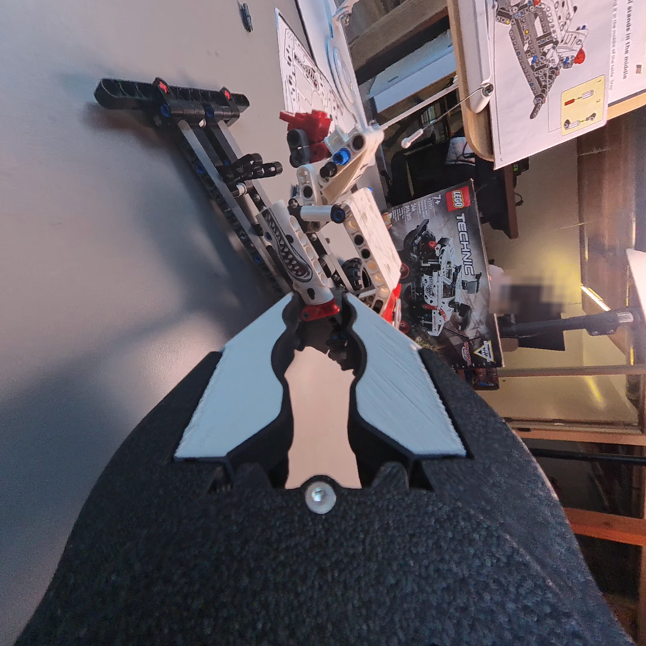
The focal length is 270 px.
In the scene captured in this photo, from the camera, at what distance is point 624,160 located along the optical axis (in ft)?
9.25

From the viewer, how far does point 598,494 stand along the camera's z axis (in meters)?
3.62

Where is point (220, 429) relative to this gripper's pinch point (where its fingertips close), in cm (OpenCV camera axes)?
(-2.6, 4.1, -8.4)

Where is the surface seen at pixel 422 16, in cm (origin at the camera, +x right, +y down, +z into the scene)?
(64.8, -200.5, 177.4)

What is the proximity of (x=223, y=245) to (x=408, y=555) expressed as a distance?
0.17m

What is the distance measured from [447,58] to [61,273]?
13.016 feet

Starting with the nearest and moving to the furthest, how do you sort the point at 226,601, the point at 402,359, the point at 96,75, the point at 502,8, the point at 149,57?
the point at 226,601, the point at 402,359, the point at 96,75, the point at 149,57, the point at 502,8

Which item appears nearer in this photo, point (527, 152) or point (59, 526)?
point (59, 526)

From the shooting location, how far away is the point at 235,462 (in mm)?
63

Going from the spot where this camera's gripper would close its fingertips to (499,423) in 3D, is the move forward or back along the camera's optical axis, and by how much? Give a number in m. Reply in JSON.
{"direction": "back", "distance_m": 0.082}

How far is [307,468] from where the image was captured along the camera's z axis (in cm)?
20.5

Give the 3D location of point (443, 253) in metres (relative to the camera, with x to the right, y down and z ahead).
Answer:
(0.174, -0.100, 0.391)

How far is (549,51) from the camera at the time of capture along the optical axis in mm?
283

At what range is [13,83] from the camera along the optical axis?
95 mm

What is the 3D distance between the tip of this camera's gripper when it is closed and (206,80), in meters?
0.16

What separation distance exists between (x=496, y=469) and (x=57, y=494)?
0.13 m

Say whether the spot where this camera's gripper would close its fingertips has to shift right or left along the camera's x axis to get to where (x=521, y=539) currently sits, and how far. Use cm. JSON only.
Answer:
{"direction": "right", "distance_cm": 3.6}

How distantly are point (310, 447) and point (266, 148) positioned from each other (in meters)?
0.24

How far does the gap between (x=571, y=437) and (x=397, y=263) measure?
527.9 centimetres

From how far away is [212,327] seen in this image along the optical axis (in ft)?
0.50

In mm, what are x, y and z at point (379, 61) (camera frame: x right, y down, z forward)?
(332, -1531, 1588)

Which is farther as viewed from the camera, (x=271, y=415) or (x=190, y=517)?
(x=271, y=415)

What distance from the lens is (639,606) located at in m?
3.42

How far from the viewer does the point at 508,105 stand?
11.90 inches

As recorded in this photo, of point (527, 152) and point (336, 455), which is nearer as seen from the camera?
point (336, 455)

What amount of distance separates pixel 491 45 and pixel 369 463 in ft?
1.35

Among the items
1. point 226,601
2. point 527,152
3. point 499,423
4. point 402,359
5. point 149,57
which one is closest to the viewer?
point 226,601
